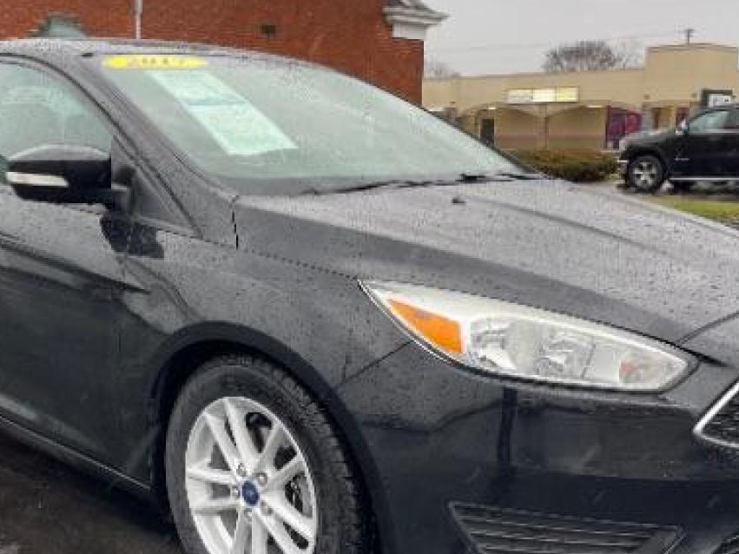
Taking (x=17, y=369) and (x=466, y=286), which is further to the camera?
(x=17, y=369)

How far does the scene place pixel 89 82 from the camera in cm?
326

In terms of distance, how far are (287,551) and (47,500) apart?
1321 mm

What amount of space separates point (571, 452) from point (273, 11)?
16.3 m

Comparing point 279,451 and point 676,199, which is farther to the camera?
point 676,199

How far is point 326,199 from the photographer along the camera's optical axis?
2.92 metres

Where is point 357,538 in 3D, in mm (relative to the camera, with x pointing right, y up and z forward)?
(-29, -631, 2452)

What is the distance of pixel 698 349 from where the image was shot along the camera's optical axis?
2.36 meters

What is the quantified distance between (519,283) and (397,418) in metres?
0.43

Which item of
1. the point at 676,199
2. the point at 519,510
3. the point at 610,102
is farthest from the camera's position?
the point at 610,102

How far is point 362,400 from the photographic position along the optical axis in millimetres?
2377

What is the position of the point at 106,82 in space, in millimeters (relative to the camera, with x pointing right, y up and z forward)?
(-835, 618, 3235)

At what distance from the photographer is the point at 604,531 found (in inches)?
91.9

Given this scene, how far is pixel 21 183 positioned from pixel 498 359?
4.96 ft

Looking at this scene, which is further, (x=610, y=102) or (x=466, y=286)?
(x=610, y=102)

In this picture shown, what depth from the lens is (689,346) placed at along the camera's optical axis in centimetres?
236

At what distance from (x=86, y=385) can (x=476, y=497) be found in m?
1.33

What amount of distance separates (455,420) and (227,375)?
670 mm

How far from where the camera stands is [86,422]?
3.09 meters

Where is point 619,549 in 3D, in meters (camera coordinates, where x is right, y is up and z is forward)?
(0.57, -0.62, 2.36)

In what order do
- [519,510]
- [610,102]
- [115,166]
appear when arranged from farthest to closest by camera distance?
[610,102] > [115,166] > [519,510]

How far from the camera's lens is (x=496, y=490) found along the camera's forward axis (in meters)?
2.31

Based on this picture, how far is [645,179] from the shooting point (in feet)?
65.1
